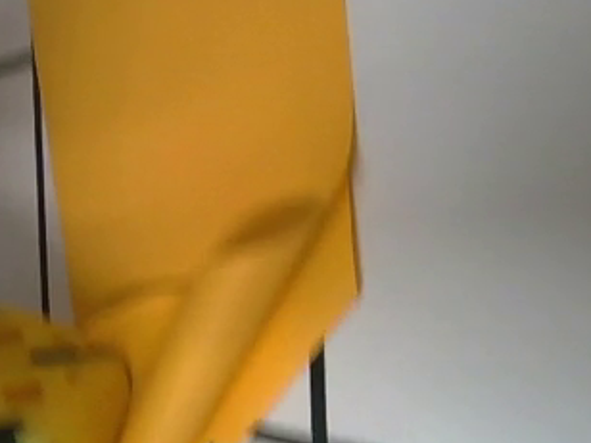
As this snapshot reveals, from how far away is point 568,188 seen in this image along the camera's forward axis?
5.12 inches

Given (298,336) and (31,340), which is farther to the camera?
(31,340)

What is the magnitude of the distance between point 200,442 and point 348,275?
0.179ft

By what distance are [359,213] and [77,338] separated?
0.09 meters

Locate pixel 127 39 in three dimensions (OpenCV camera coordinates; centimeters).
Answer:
(-4.4, -4.8, 19.4)

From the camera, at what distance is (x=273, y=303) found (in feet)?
0.52

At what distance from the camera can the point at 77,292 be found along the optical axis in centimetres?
21.1

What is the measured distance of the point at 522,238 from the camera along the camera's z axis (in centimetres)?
13.5

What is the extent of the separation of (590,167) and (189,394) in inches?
3.63

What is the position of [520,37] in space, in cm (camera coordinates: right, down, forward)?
(3.8, -3.1, 13.4)

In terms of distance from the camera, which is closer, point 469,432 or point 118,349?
point 469,432

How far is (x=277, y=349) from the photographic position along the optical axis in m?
0.16

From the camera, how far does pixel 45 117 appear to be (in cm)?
21.9

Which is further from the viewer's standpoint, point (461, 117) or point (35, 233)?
point (35, 233)

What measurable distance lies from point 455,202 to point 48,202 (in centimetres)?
12.8

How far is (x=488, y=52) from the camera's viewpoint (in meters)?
0.14

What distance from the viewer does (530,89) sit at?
5.24 inches
